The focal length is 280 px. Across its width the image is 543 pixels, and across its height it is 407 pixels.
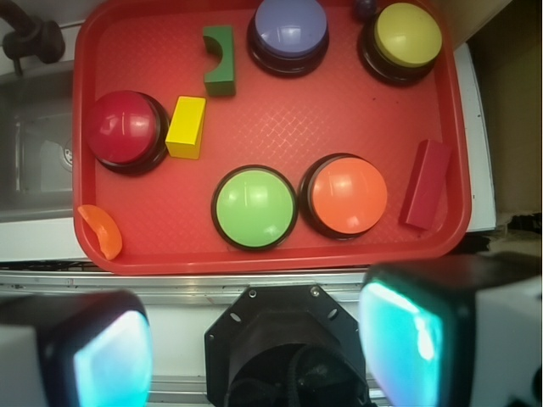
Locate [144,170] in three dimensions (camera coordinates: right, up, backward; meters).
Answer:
(-0.132, 0.043, -0.323)

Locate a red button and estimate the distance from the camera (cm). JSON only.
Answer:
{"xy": [124, 129], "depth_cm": 29.6}

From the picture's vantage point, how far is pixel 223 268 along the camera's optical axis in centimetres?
31.2

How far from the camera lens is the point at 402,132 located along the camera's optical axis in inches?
13.25

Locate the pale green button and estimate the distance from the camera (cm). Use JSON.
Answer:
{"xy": [254, 207], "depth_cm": 29.2}

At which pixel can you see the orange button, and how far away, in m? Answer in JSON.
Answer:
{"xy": [346, 196], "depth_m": 0.293}

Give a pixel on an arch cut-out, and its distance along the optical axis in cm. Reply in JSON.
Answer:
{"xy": [226, 62], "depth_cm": 30.9}

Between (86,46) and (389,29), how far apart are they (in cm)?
36.2

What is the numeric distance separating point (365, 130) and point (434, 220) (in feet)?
0.455

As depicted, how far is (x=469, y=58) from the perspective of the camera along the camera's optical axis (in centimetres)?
35.5

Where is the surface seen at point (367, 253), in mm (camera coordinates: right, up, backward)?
(125, -53, -315)

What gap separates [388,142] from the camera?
1.101 feet

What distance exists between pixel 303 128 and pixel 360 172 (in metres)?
0.088

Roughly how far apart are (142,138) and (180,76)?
0.096m

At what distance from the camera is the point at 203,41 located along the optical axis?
336mm

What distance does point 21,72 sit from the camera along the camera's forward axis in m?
0.341

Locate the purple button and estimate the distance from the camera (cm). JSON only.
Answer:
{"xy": [290, 31], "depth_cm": 30.0}

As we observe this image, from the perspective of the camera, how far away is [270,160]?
1.087 ft

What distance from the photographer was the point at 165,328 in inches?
12.73

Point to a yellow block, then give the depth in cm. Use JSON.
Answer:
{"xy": [187, 127], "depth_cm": 30.9}
